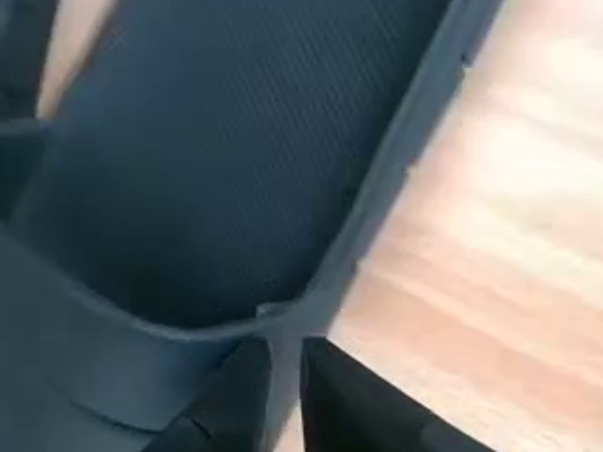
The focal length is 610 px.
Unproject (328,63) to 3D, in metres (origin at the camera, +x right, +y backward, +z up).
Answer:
(0.006, -0.145, 0.038)

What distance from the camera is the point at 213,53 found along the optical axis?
154 millimetres

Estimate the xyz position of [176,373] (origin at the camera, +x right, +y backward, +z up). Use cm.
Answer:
(-2.3, -10.8, -2.7)

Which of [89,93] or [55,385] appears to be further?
[89,93]

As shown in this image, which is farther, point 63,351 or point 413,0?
point 413,0

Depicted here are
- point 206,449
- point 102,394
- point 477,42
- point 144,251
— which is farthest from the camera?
point 144,251

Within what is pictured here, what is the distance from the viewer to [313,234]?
147mm

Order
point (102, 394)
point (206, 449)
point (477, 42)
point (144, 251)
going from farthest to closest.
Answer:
point (144, 251) → point (477, 42) → point (102, 394) → point (206, 449)

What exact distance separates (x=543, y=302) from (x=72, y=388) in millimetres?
102

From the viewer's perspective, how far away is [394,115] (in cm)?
14.1

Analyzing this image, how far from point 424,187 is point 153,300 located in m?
0.074

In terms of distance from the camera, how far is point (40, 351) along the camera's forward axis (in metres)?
0.119

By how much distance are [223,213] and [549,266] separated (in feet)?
0.249

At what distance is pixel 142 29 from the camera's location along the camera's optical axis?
162 millimetres

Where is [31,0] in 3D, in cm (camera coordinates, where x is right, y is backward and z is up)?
(-8.0, -17.4, 6.6)

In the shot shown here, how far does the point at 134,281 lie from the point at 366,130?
0.071 metres

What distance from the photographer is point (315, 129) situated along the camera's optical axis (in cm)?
14.6

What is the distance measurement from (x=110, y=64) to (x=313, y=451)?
0.397ft

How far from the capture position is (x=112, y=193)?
0.540 feet

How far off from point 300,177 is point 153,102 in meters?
0.046

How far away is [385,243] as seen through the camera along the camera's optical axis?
0.151m

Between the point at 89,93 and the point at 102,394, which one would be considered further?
the point at 89,93

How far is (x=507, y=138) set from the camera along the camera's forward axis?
0.142m
